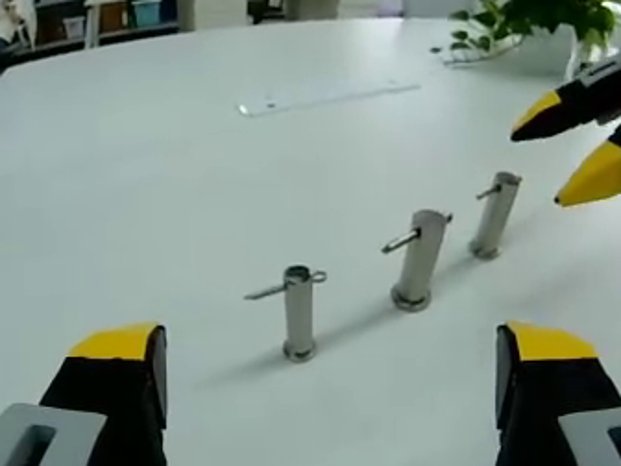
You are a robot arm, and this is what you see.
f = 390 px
Please report the distance between the lens and pixel (462, 341). Tell me briefly. -> Estimated at 22.0 cm.
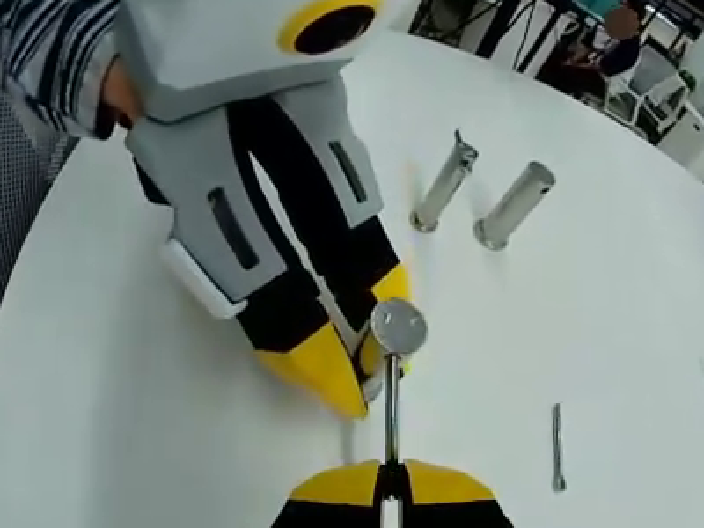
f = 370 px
Please report the distance between the lens and pixel (484, 498). Tell me briefly. -> Estimated at 7.5 cm.
